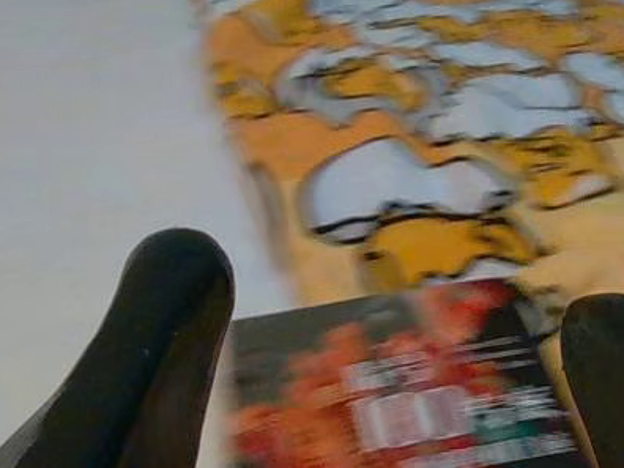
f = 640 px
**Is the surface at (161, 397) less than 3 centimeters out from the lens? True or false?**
False

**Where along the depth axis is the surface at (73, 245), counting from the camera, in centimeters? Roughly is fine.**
Roughly 39 centimeters

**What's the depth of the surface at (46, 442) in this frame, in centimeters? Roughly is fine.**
Roughly 6 centimeters

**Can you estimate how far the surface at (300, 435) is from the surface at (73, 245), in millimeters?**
Roughly 205 millimeters

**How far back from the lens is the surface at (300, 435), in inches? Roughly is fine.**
Roughly 10 inches

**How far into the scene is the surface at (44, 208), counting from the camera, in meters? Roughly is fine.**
Roughly 0.42 meters

